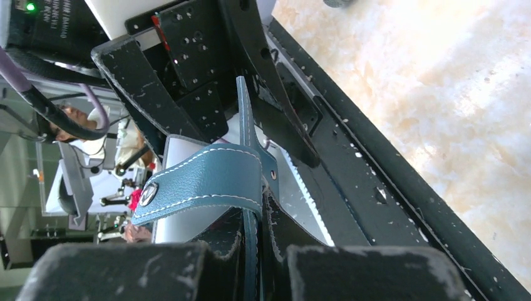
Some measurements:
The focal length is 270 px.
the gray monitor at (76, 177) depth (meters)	0.681
